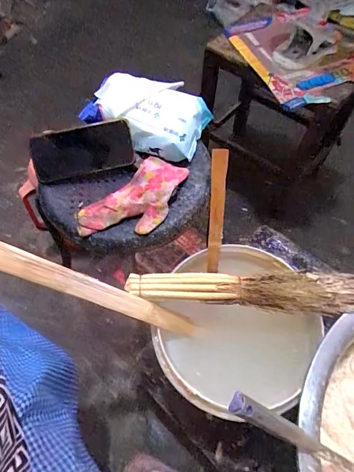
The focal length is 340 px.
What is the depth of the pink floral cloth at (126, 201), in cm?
53.1
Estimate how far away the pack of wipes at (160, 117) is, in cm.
59.8
